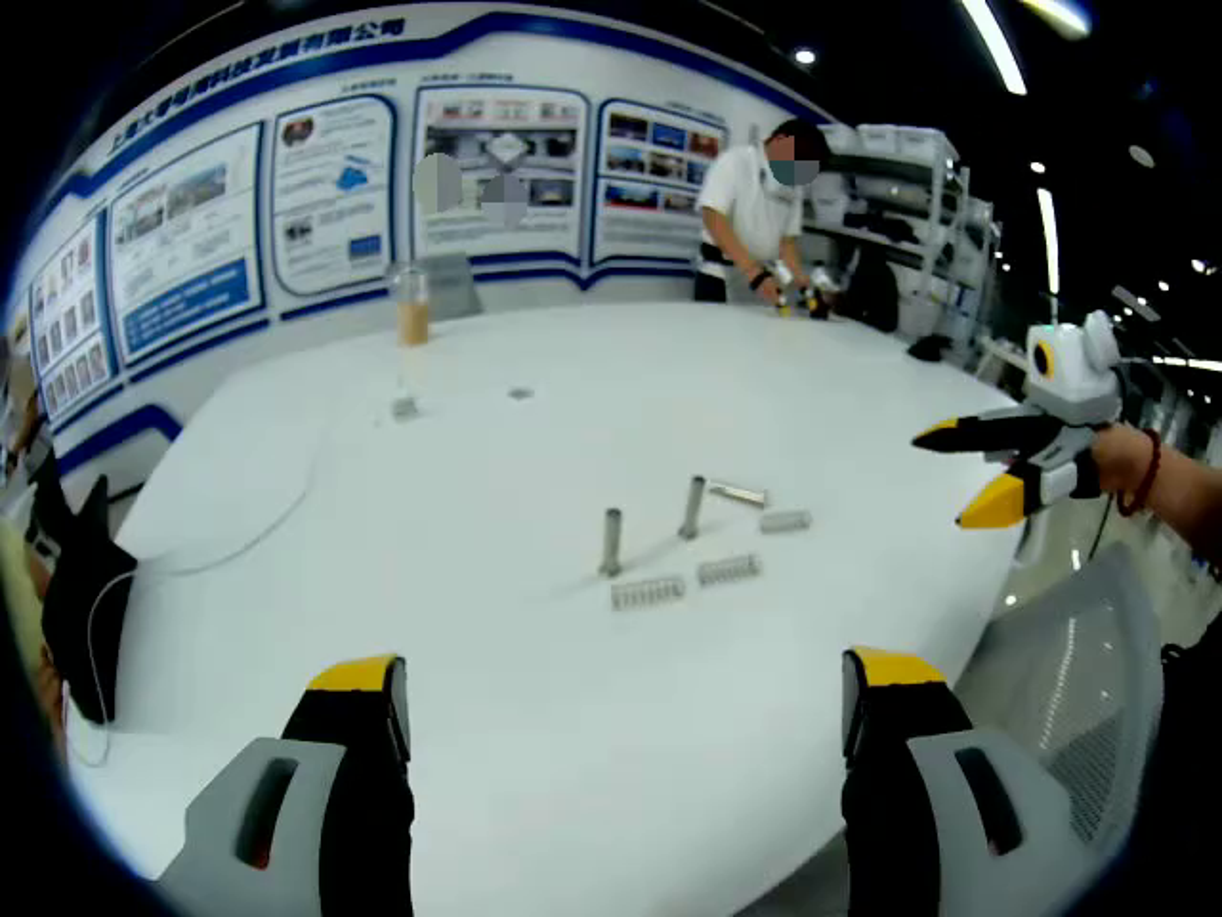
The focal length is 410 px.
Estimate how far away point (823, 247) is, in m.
2.28
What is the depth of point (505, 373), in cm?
63.3
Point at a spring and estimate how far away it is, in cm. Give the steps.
Location: (659, 591)
Edge pixels: (611, 599), (685, 586)
Size in the image = sqrt((685 - 611)**2 + (599 - 586)**2) = 75 px
Physical size ~ 5.6 cm
Distance = focal length * physical size / size in the image = 410 * 5.6 / 75 = 30.6 cm
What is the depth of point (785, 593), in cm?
29.0
